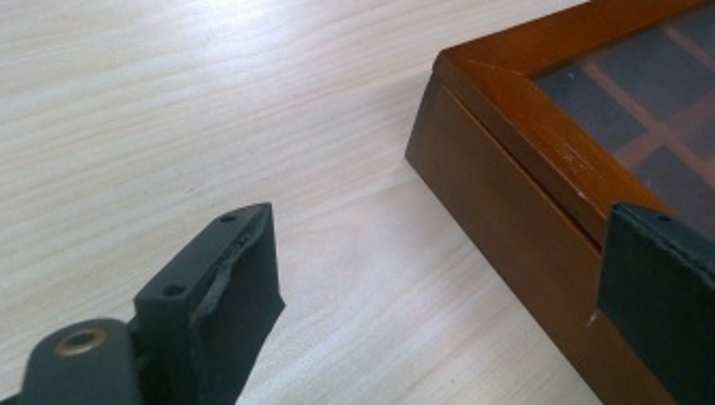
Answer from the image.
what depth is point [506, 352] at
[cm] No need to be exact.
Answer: Around 17 centimeters.
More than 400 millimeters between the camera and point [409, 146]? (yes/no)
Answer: no
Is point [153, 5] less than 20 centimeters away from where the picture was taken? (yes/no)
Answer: no
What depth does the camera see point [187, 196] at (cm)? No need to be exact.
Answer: Close to 19 centimeters.
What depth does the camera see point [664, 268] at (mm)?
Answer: The depth is 75 millimeters.
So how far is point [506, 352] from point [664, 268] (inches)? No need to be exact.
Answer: It's about 4 inches.
